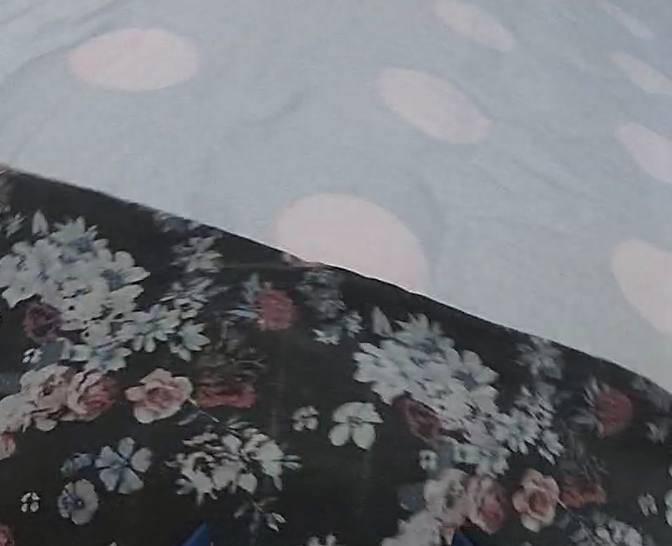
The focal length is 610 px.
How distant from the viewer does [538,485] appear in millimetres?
205

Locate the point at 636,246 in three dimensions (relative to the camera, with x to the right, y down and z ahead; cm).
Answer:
(17.2, -2.2, 33.6)

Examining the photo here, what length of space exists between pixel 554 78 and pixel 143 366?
0.372 meters

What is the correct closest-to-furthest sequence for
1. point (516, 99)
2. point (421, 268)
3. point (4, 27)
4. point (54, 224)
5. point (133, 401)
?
point (133, 401) → point (54, 224) → point (421, 268) → point (4, 27) → point (516, 99)

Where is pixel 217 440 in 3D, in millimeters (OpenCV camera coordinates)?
(-37, 52, 189)

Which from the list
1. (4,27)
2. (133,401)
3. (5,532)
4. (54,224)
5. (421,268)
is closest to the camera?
(5,532)

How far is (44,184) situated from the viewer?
24.9cm

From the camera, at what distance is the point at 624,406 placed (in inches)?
9.05

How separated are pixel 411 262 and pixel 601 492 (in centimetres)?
12.7

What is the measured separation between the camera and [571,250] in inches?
12.44

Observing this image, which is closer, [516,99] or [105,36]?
[105,36]

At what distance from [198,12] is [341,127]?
13.6 centimetres

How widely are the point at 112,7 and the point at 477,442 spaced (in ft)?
1.102

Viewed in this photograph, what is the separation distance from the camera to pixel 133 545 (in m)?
0.163

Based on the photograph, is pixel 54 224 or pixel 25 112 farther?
pixel 25 112

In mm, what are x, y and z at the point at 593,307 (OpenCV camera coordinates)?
(127, 13, 294)

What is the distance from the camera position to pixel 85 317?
0.210 metres

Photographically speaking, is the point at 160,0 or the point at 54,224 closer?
the point at 54,224

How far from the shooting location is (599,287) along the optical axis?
304mm

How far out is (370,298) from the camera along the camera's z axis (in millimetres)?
241

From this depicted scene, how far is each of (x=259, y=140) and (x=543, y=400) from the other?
0.589 ft

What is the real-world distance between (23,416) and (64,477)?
0.027m

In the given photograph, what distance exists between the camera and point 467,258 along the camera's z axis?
29.0 cm
